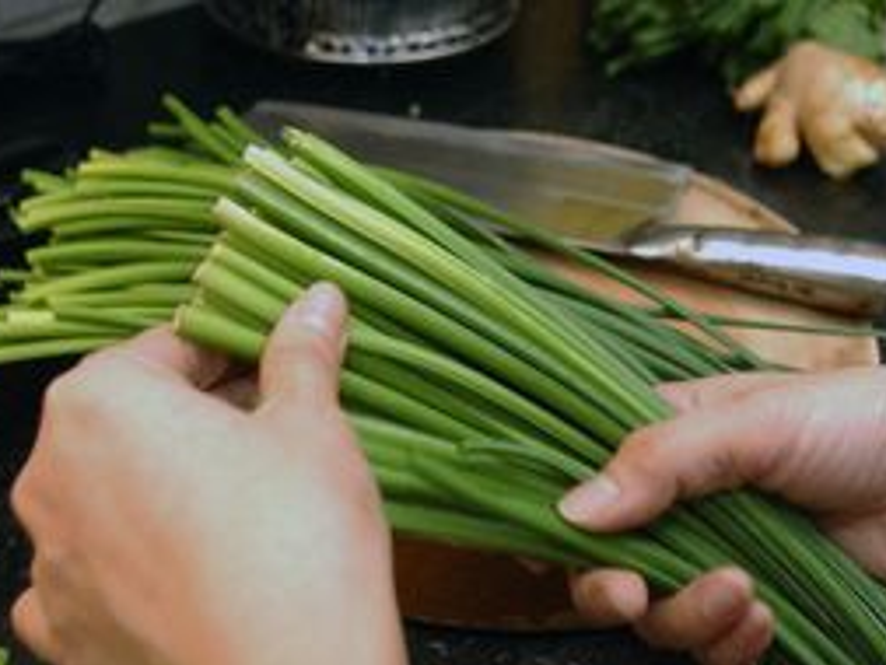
Calculate the distance from the wooden cutting board at [548, 589] to the ginger root at [824, 110]. Reply in plain English. The direct distance between the wooden cutting board at [548, 589] and the ginger root at [824, 110] works out to 14.1 inches.
whats closer to the camera the wooden cutting board or the knife at [604, 201]
Reply in plain English. Looking at the wooden cutting board and the knife at [604, 201], what sits nearer the lens is the wooden cutting board.
